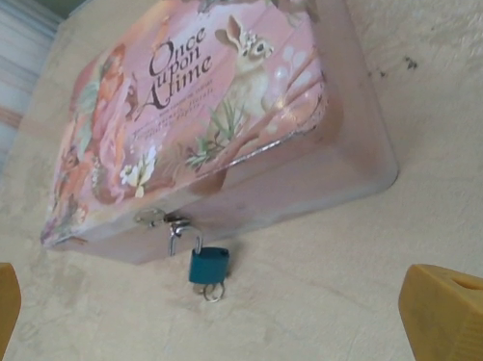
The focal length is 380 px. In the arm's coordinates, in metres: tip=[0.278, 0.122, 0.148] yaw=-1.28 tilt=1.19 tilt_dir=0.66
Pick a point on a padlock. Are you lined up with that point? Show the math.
Padlock: pixel (208, 266)
Going straight down, the gripper lands at: (402, 334)
Offset right in the image ≈ -0.102 m
Offset up in the image ≈ 0.046 m
Image right, in the arm's axes = (cos(yaw), sin(yaw)) = (cos(-1.28), sin(-1.28)) = (0.287, -0.958)
Image up, in the arm's axes = (-sin(yaw), cos(yaw)) = (0.958, 0.287)
Move = offset right × image right + offset up × image up = -0.102 × (0.287, -0.958) + 0.046 × (0.958, 0.287) = (0.015, 0.111) m
Target = tip + move = (0.278, 0.122) + (0.015, 0.111) = (0.293, 0.233) m
Length of the move = √(0.015² + 0.111²) = 0.112 m
Lined up (within 0.02 m)? 0.112 ≥ 0.02, so no
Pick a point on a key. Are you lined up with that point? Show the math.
Key: pixel (213, 293)
Going straight down, the gripper lands at: (402, 334)
Offset right in the image ≈ -0.119 m
Offset up in the image ≈ 0.036 m
Image right, in the arm's axes = (cos(yaw), sin(yaw)) = (cos(-1.28), sin(-1.28)) = (0.287, -0.958)
Image up, in the arm's axes = (-sin(yaw), cos(yaw)) = (0.958, 0.287)
Move = offset right × image right + offset up × image up = -0.119 × (0.287, -0.958) + 0.036 × (0.958, 0.287) = (0.000, 0.124) m
Target = tip + move = (0.278, 0.122) + (0.000, 0.124) = (0.278, 0.246) m
Length of the move = √(0.000² + 0.124²) = 0.124 m
Lined up (within 0.02 m)? 0.124 ≥ 0.02, so no
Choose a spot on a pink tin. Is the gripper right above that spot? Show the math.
Pink tin: pixel (218, 90)
Going straight down, the gripper lands at: (402, 334)
Offset right in the image ≈ -0.036 m
Offset up in the image ≈ 0.114 m
Image right, in the arm's axes = (cos(yaw), sin(yaw)) = (cos(-1.28), sin(-1.28)) = (0.287, -0.958)
Image up, in the arm's axes = (-sin(yaw), cos(yaw)) = (0.958, 0.287)
Move = offset right × image right + offset up × image up = -0.036 × (0.287, -0.958) + 0.114 × (0.958, 0.287) = (0.099, 0.067) m
Target = tip + move = (0.278, 0.122) + (0.099, 0.067) = (0.377, 0.189) m
Length of the move = √(0.099² + 0.067²) = 0.120 m
Lined up (within 0.02 m)? 0.120 ≥ 0.02, so no
